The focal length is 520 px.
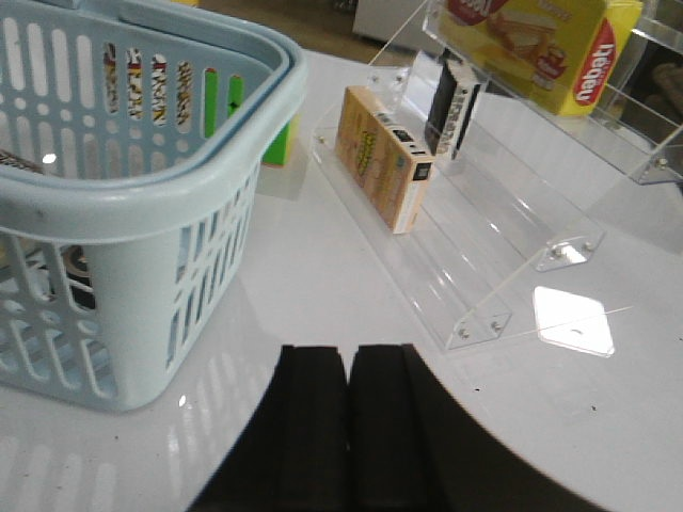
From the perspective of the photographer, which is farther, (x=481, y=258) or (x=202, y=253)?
(x=481, y=258)

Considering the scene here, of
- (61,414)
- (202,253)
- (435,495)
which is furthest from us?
(61,414)

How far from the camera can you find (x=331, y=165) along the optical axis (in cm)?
59.6

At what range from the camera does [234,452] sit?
80mm

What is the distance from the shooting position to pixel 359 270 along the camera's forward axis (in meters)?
0.47

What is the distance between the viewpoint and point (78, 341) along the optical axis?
0.883ft

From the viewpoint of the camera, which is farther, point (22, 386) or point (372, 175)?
point (372, 175)

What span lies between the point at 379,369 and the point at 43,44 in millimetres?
392

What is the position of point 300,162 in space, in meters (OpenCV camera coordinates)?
(-0.043, -0.092, 0.595)

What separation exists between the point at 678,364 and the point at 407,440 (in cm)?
45.7

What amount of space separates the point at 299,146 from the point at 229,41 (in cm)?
26.8

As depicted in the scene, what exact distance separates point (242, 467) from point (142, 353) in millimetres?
229

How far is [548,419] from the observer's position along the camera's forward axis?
377mm

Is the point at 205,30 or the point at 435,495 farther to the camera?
the point at 205,30

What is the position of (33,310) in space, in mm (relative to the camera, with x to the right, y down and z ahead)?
(-148, 33, 258)

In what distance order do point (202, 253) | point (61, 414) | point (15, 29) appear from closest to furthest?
1. point (202, 253)
2. point (61, 414)
3. point (15, 29)

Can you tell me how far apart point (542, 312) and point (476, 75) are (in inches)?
9.13

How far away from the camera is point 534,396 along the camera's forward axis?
391mm

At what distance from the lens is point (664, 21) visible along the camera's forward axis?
402 mm

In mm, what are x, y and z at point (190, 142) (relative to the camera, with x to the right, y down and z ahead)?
(-113, -77, 402)

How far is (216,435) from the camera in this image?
0.33m

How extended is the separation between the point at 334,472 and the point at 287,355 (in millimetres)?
36

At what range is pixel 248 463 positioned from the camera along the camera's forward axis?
77mm
